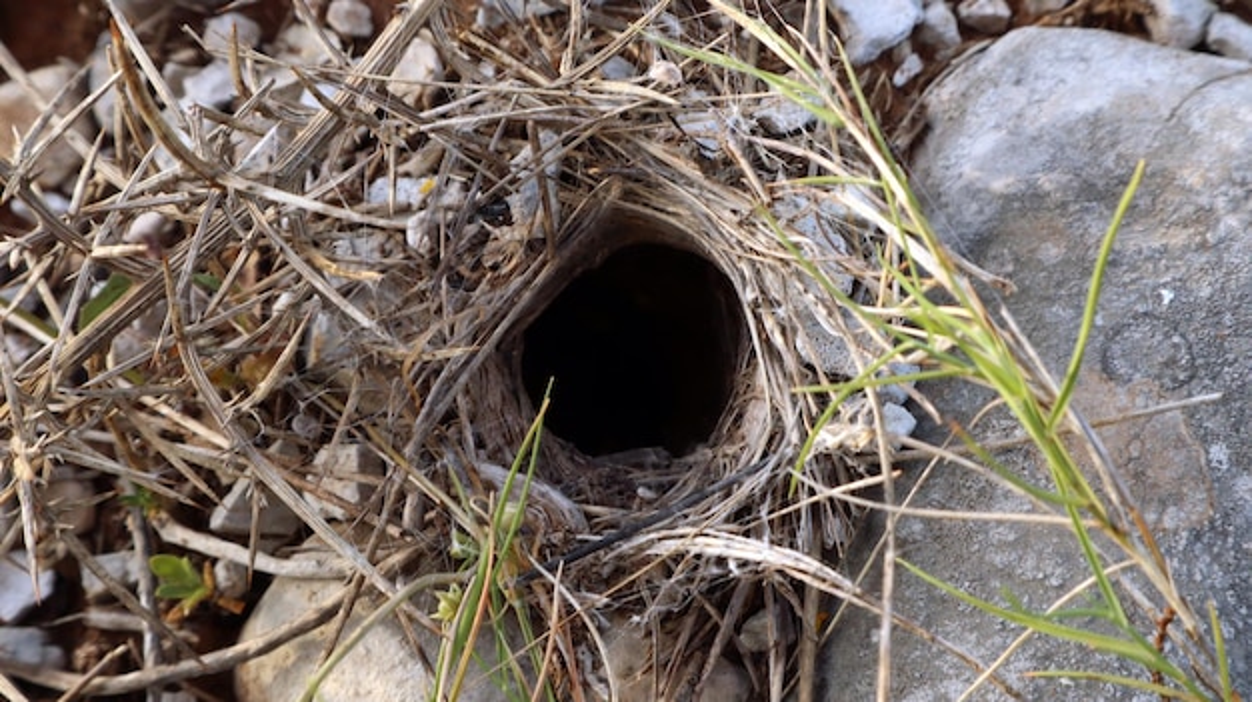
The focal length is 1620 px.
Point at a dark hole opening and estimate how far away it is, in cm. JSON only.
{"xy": [637, 353], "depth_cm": 24.4}
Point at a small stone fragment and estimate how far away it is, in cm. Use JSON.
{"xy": [417, 71], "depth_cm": 18.4}
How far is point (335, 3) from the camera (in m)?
0.188
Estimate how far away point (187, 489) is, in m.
0.178
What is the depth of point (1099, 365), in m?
0.160
